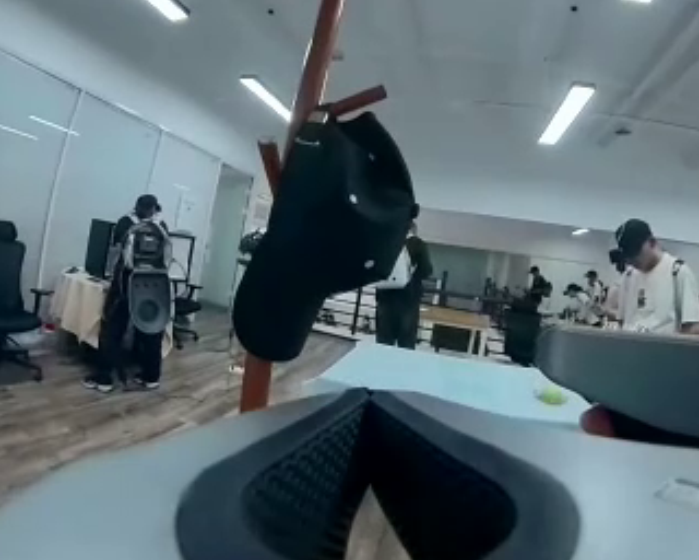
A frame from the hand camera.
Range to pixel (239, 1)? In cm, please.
254.5 centimetres
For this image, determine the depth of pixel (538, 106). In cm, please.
348.1 centimetres
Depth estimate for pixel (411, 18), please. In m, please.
2.595 metres
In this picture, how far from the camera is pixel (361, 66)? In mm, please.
3568 millimetres
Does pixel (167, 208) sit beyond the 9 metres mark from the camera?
no
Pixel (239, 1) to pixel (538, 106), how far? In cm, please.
376.2 centimetres
